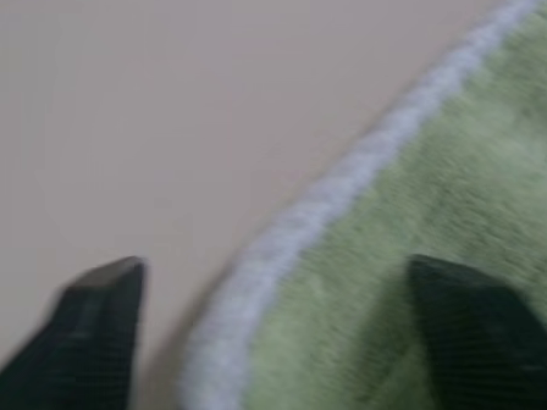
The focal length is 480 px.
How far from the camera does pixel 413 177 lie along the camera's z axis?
0.11 m

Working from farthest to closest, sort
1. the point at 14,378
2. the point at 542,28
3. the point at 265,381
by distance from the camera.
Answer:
the point at 542,28
the point at 265,381
the point at 14,378

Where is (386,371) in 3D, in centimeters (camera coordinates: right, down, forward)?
(2.1, 3.2, 9.1)

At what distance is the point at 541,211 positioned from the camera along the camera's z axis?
105 millimetres

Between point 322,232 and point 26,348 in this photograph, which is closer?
point 26,348

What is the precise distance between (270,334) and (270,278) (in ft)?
0.04

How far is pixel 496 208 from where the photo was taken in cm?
10.6

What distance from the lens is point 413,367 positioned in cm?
9.2

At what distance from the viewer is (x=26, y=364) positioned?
0.201ft

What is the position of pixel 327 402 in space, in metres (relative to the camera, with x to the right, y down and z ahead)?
(0.010, 0.036, 0.088)

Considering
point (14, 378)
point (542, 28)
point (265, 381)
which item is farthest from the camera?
point (542, 28)

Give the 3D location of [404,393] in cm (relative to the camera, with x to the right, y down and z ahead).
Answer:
(2.4, 3.5, 8.9)

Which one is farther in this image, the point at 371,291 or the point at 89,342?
the point at 371,291

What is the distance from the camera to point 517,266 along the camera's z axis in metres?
0.10

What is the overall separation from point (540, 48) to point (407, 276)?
7.9cm

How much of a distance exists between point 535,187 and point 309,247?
0.05 meters

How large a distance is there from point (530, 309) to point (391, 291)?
0.094ft

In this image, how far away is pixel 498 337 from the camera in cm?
7.0

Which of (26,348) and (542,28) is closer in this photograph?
(26,348)

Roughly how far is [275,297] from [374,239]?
26mm

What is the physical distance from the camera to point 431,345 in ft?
0.29

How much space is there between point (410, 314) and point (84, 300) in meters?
0.06

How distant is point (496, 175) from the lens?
111 mm
